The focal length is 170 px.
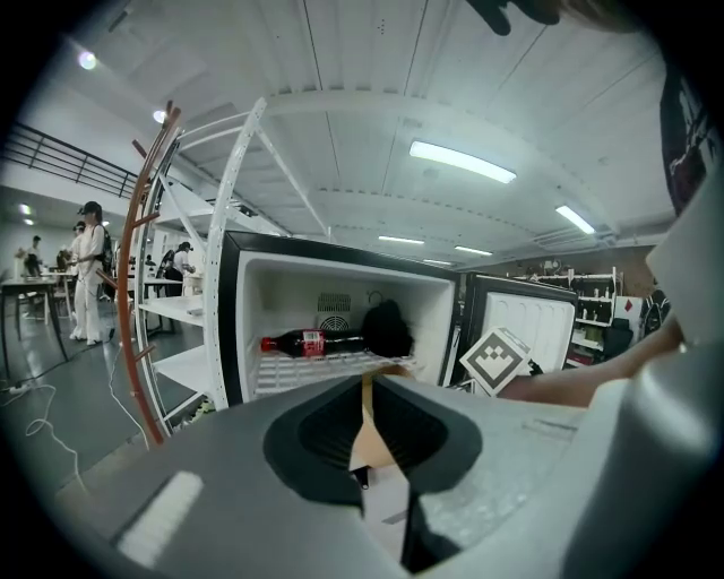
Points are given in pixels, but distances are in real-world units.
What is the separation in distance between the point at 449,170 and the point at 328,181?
6.242 feet

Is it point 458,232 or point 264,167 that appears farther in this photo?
point 458,232

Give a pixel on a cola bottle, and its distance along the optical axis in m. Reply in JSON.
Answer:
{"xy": [304, 340], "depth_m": 0.335}

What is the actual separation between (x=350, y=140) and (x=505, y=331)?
7.751 ft

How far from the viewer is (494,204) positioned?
2386 millimetres

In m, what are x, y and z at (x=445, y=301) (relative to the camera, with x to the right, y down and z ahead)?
(0.176, 0.023, 0.346)

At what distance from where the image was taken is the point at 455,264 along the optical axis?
18.342ft

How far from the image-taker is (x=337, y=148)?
177.8 cm

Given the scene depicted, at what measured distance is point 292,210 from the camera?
1465mm

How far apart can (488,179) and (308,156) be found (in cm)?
253.9

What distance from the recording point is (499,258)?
4.224m

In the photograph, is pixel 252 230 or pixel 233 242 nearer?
pixel 233 242

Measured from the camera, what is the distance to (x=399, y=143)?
5.216 feet

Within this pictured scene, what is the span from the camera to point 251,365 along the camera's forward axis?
20.7 cm

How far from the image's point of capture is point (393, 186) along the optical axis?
8.341ft

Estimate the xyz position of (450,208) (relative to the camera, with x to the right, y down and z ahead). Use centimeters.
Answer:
(170.6, -161.0, 293.2)

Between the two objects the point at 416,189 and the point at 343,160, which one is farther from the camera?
the point at 416,189

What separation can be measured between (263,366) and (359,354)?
0.708 feet
